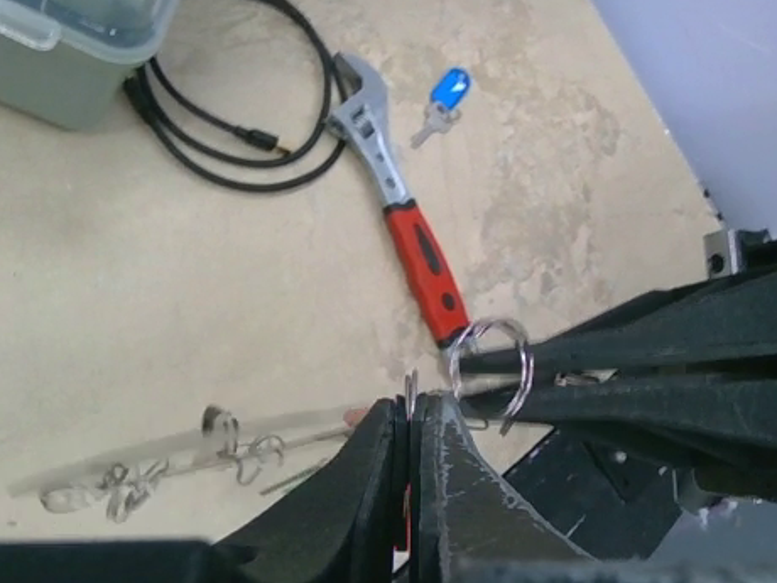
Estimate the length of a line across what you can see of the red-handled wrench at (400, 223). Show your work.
True size ≈ 23.0 cm
Edges: (340, 55), (444, 346)
Apparent size = sqrt((444 - 340)^2 + (346 - 55)^2) = 309 px
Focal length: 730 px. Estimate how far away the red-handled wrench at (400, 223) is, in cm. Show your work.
Distance from the camera = focal length * true size / apparent size = 730 * 23.0 / 309 = 54.3 cm
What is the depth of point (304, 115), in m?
0.524
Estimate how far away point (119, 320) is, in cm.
40.9
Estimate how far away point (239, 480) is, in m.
0.419
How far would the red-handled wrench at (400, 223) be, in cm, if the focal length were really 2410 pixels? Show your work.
Distance from the camera = focal length * true size / apparent size = 2410 * 23.0 / 309 = 179.4 cm
